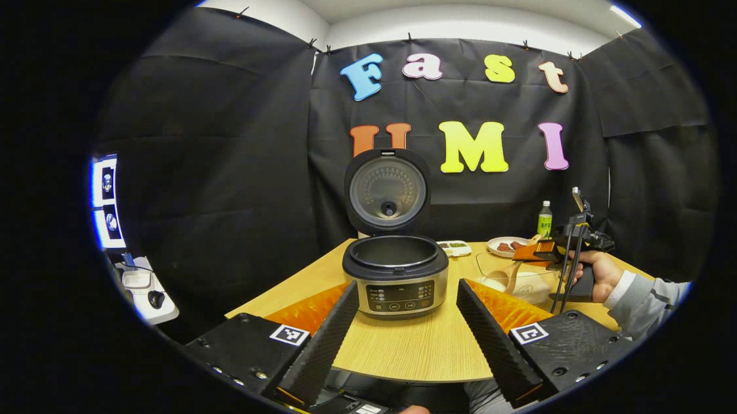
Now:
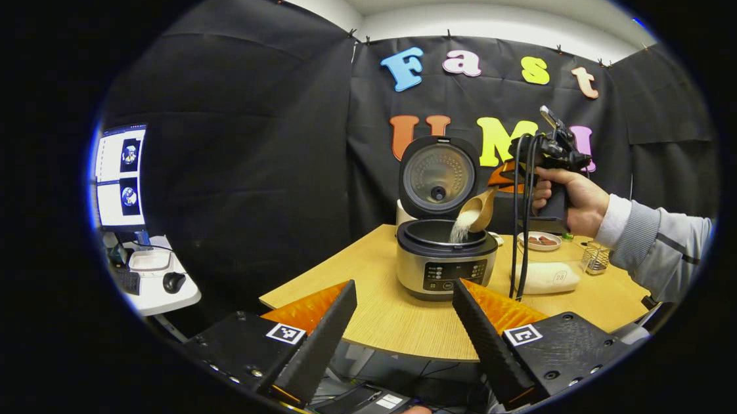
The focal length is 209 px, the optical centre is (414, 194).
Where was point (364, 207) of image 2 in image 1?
[330, 222]
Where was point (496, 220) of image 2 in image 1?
[463, 228]
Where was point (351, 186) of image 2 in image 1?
[316, 201]
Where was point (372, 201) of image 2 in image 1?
[337, 215]
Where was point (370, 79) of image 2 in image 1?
[330, 89]
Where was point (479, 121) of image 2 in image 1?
[441, 126]
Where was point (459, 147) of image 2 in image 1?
[406, 158]
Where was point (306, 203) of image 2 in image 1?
[272, 221]
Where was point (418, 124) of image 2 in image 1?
[378, 133]
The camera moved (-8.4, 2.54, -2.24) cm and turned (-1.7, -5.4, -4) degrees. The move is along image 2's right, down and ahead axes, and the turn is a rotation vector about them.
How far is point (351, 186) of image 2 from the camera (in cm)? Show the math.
Same point in image 1: (316, 201)
Lens distortion: too large to triangulate
Depth by eye ≈ 110.4 cm
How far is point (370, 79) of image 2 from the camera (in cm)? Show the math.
Same point in image 1: (330, 89)
Lens distortion: too large to triangulate
Depth by eye ≈ 104.4 cm
